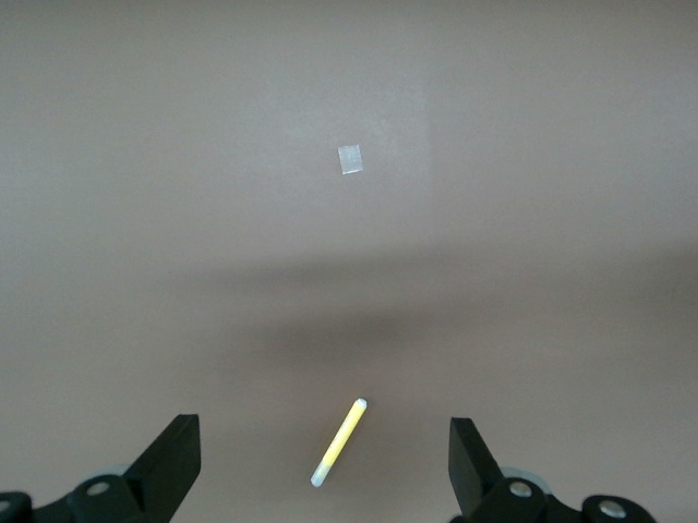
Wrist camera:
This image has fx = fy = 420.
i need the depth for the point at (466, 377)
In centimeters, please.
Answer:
53.6
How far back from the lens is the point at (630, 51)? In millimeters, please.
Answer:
466
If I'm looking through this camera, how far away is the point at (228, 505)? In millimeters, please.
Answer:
563
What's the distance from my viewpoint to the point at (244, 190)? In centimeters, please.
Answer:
48.7
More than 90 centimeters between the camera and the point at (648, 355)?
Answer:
no
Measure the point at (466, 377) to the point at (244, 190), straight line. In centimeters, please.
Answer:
35.7
